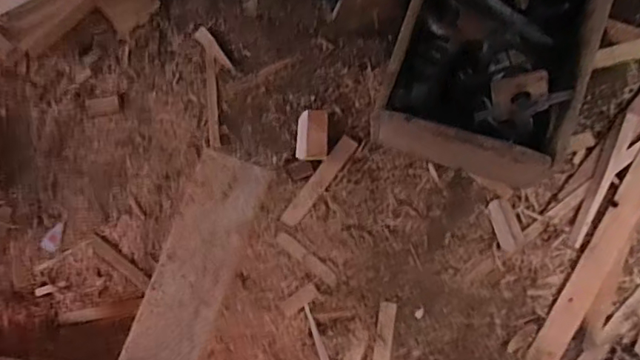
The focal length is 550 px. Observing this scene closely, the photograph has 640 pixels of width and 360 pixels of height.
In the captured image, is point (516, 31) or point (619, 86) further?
point (619, 86)

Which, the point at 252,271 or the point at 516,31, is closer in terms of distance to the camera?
the point at 516,31

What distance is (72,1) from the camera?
1.225 metres

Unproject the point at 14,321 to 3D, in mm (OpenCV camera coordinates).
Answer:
(-619, 286, 1108)

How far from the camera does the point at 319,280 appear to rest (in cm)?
112.0

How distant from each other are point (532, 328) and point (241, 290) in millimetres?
584

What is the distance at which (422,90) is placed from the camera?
3.454 feet

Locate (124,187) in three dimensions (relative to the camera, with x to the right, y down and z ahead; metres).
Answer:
(-0.428, 0.015, 1.195)

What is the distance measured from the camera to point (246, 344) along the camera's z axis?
108.5 centimetres

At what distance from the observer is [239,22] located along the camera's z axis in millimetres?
1262

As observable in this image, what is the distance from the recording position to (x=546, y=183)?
1145 millimetres

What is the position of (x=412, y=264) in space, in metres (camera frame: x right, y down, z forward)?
(0.192, 0.174, 1.131)

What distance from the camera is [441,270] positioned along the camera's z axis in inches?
44.24

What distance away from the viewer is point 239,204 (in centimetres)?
41.2

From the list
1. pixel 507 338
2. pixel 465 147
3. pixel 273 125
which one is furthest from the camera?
pixel 273 125

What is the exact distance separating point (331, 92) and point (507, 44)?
389 mm

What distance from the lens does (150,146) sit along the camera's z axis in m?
1.209

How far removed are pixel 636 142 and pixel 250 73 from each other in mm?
859

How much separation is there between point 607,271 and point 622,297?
5.6cm

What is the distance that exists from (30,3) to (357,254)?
0.880 meters

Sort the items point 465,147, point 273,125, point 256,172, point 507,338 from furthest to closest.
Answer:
point 273,125
point 507,338
point 465,147
point 256,172

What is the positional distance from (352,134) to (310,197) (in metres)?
0.165
